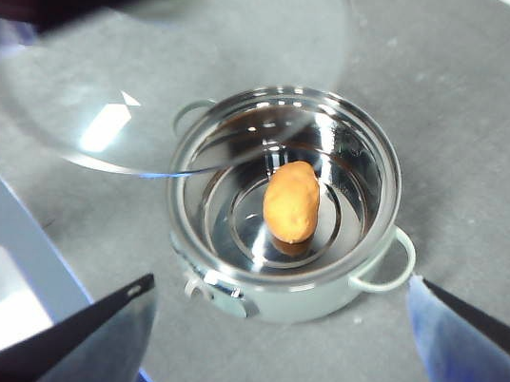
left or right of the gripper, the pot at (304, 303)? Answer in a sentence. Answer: The pot at (304, 303) is positioned to the gripper's right.
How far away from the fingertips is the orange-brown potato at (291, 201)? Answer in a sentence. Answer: Distance from the claw tips to the orange-brown potato at (291, 201) is estimated at 31.7 cm.
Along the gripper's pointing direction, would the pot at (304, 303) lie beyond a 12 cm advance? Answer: yes
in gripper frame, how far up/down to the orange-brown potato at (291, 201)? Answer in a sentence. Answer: The gripper's vertical error to the orange-brown potato at (291, 201), expressed in its own frame, is 9.0 cm down.
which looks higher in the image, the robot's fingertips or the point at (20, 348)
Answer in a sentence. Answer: In the image, the robot's fingertips appear higher than the point at (20, 348).
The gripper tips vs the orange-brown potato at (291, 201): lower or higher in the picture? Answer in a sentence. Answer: The gripper tips are lower in the picture.
